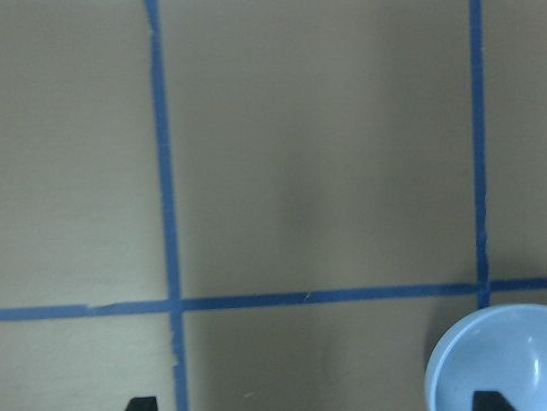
Could you estimate how far the point at (391, 47) is from the camera? Round it. Say it as you would aloud.
thirty-nine centimetres
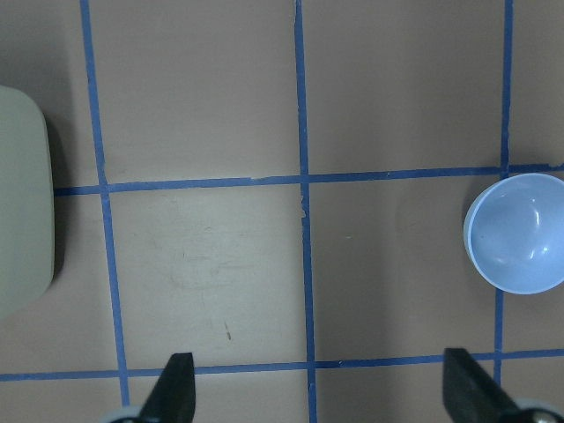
Could you estimate how far the point at (80, 116) is from the camera? Round it. Say it as you would aloud.
forty-eight centimetres
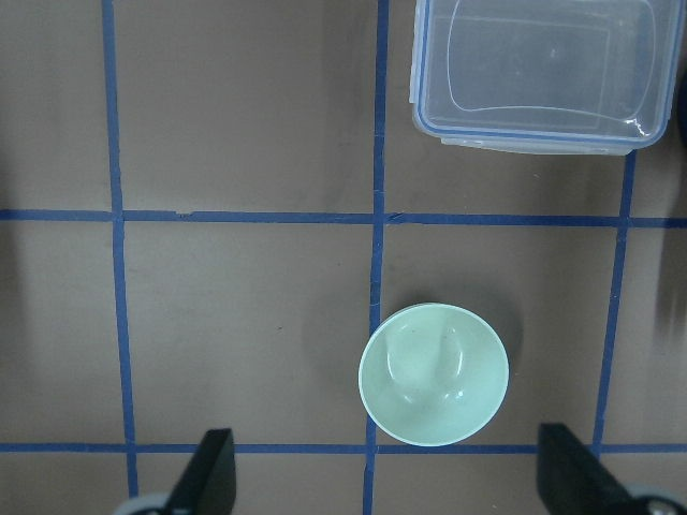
Could you estimate how far the point at (423, 235) is from the camera? Round it. Say it as you would aloud.
forty-eight centimetres
